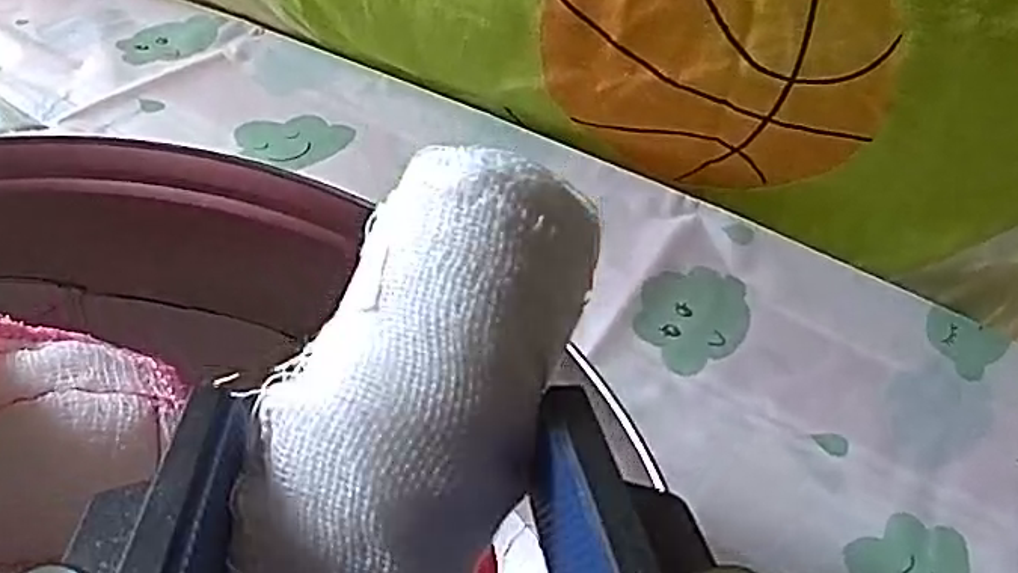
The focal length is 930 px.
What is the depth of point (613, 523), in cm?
8.3
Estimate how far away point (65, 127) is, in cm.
39.8
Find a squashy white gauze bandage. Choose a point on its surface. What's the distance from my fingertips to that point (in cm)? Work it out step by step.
Where the fingertips would meet: pixel (387, 428), depth ≈ 12.9 cm
Squashy white gauze bandage: pixel (382, 478), depth ≈ 9.8 cm
Ahead = object depth - fingertip depth = 9.8 - 12.9 = -3.1 cm
Right of the fingertips ≈ -0.1 cm
Down from the fingertips ≈ -0.3 cm
Distance = √(ahead² + right² + down²) = √((-3.1)² + (-0.1)² + (-0.3)²) = 3.1 cm
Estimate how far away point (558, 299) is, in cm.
11.3
